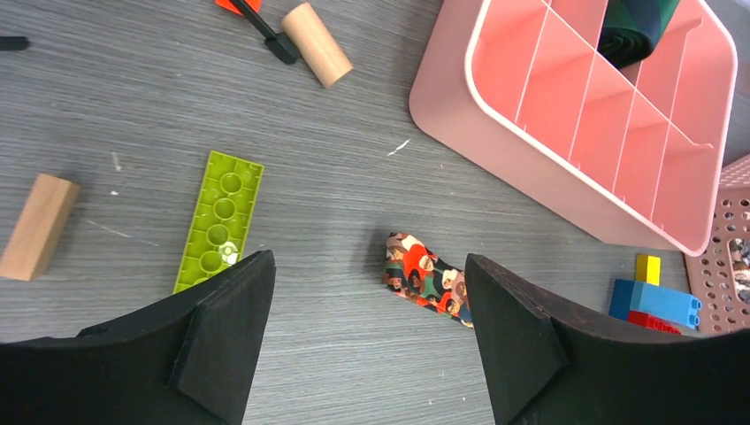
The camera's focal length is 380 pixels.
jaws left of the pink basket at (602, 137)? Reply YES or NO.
YES
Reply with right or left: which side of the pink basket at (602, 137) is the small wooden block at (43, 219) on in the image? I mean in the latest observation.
left
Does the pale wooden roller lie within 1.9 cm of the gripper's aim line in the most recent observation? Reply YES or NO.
NO
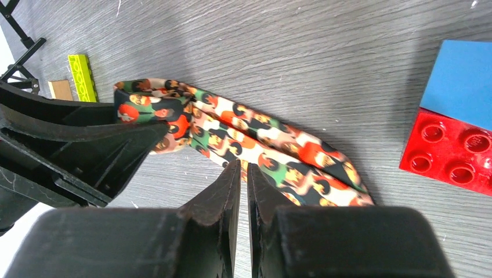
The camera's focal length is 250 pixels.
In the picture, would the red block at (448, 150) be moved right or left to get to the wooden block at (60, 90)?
left
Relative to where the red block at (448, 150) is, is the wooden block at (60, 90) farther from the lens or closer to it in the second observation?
farther
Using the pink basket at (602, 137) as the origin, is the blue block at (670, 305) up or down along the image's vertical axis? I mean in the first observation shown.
down
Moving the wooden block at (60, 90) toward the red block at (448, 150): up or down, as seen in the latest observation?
down
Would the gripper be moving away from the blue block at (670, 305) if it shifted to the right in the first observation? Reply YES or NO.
NO
